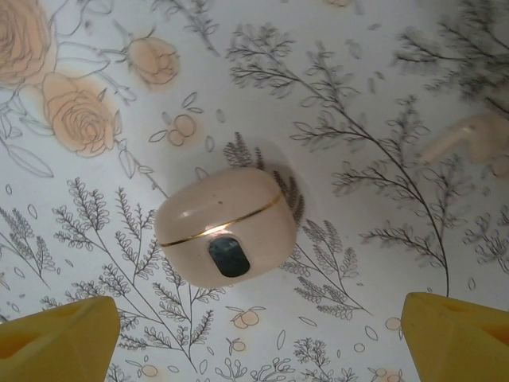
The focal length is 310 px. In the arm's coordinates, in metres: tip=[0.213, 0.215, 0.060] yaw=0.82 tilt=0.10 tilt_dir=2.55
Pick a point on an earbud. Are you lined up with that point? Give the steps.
Earbud: pixel (485, 131)
Spot straight below the gripper: (260, 259)
Offset right in the picture ≈ 0.090 m
Offset up in the picture ≈ 0.046 m
Picture right, in the arm's axes = (cos(yaw), sin(yaw)) = (cos(0.82), sin(0.82)) = (0.682, 0.731)
Picture up, in the arm's axes = (-sin(yaw), cos(yaw)) = (-0.731, 0.682)
Move = offset right × picture right + offset up × picture up = 0.090 × (0.682, 0.731) + 0.046 × (-0.731, 0.682) = (0.028, 0.097) m
Goal = tip + move = (0.213, 0.215) + (0.028, 0.097) = (0.241, 0.312) m
Distance to move = √(0.028² + 0.097²) = 0.101 m
Lined up (within 0.02 m)? 0.101 ≥ 0.02, so no
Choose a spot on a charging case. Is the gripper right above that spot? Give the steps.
Charging case: pixel (227, 230)
Spot straight below the gripper: (260, 259)
Offset right in the picture ≈ -0.012 m
Offset up in the picture ≈ 0.014 m
Picture right, in the arm's axes = (cos(yaw), sin(yaw)) = (cos(0.82), sin(0.82)) = (0.682, 0.731)
Picture up, in the arm's axes = (-sin(yaw), cos(yaw)) = (-0.731, 0.682)
Move = offset right × picture right + offset up × picture up = -0.012 × (0.682, 0.731) + 0.014 × (-0.731, 0.682) = (-0.018, 0.001) m
Goal = tip + move = (0.213, 0.215) + (-0.018, 0.001) = (0.195, 0.216) m
Distance to move = √((-0.018)² + 0.001²) = 0.018 m
Lined up (within 0.02 m)? 0.018 < 0.02, so yes
